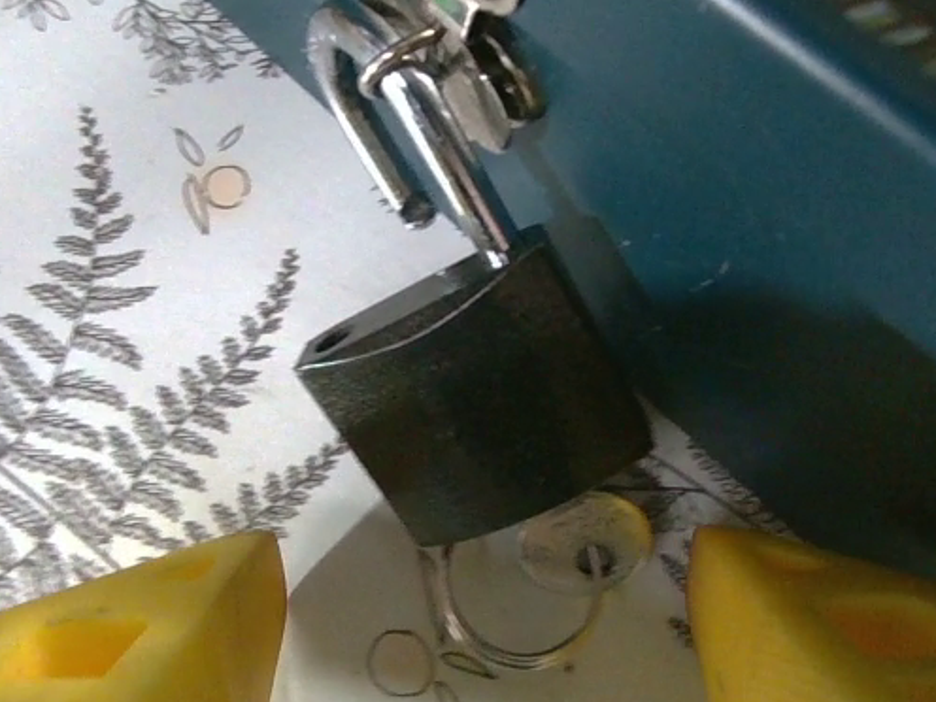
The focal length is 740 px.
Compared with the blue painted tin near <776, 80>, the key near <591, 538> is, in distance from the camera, farther.
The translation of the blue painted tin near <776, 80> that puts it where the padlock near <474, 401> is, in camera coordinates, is 2.1 cm to the left, 2.7 cm down and 3.0 cm forward.
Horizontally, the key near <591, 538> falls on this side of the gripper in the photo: right
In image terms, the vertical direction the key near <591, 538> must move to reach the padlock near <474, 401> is up.
